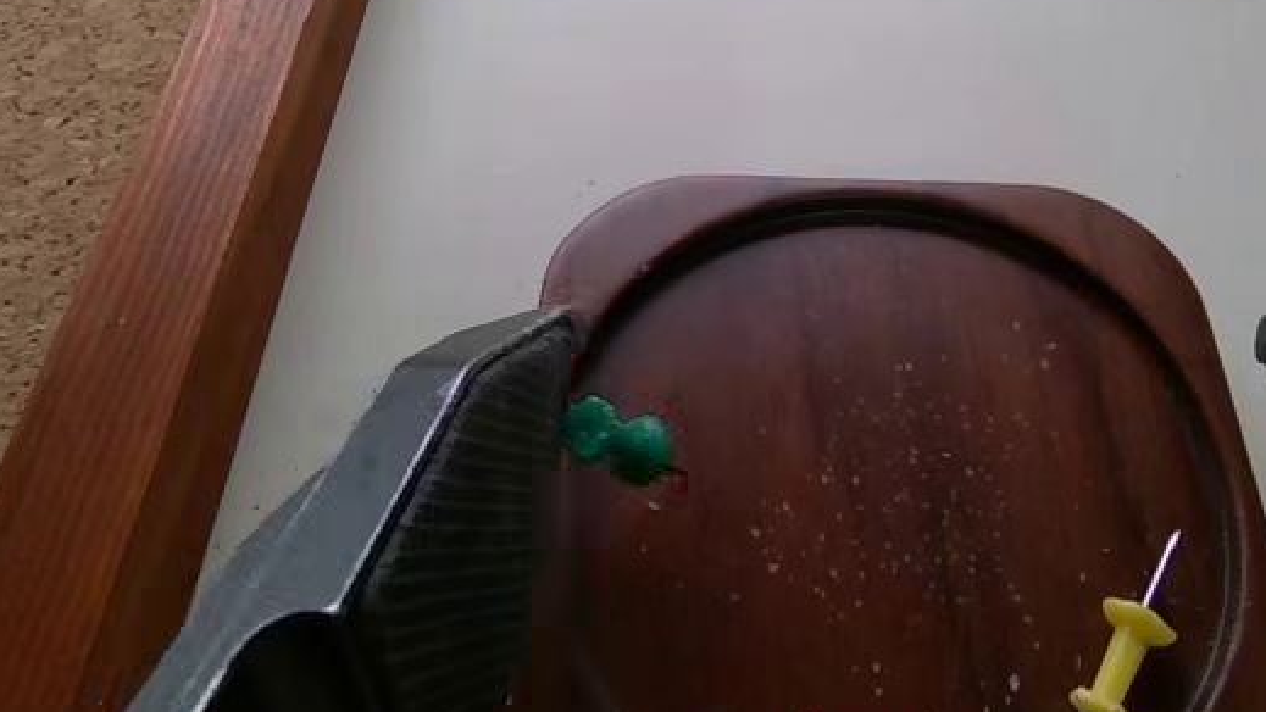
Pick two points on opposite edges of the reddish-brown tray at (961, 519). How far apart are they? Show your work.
Physical size ≈ 9.3 cm
Edge pixels: (576, 519), (1262, 519)
Size in the image = 1262 - 576 = 686 px
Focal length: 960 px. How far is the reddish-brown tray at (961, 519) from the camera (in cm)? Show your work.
Distance from the camera = focal length * physical size / size in the image = 960 * 9.3 / 686 = 13.0 cm
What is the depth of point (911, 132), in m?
0.173
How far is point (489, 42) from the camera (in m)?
0.176
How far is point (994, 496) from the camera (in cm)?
12.9
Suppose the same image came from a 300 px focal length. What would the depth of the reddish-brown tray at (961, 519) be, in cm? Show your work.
Distance from the camera = focal length * physical size / size in the image = 300 * 9.3 / 686 = 4.1 cm
